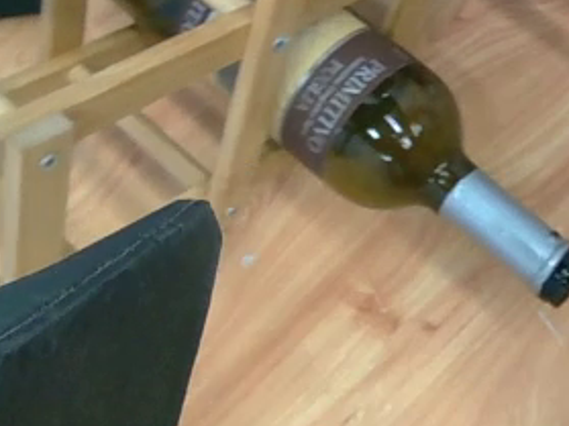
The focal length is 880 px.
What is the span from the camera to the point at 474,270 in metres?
0.474

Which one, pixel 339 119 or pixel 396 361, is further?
pixel 396 361

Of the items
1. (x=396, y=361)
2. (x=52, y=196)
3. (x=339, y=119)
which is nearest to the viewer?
(x=52, y=196)

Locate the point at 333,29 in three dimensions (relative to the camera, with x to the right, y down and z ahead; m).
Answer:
(0.022, -0.083, 0.399)

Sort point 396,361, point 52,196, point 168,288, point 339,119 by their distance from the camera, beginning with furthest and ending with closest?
point 396,361
point 339,119
point 52,196
point 168,288

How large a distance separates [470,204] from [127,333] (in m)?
0.285

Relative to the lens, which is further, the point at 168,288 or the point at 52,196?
the point at 52,196

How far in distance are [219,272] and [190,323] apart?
379mm

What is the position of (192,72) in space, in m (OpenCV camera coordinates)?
(-0.033, -0.053, 0.342)

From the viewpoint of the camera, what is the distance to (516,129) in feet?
1.555

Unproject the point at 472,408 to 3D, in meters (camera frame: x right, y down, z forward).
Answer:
(0.099, 0.103, 0.467)

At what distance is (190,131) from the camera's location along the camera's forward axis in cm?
54.1

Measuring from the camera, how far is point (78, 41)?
46.5 centimetres

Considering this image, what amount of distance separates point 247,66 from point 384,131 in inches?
2.74

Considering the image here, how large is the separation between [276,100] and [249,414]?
7.62 inches

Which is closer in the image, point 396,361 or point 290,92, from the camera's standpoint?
point 290,92

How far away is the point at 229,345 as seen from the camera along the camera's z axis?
20.42 inches

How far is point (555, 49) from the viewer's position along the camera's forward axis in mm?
471

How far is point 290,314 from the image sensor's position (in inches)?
20.01

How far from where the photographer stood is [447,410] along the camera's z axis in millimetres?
472

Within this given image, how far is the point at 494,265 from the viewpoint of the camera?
470mm

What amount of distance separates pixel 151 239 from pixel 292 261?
38.2 centimetres

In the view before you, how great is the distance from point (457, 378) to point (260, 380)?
11.0 centimetres
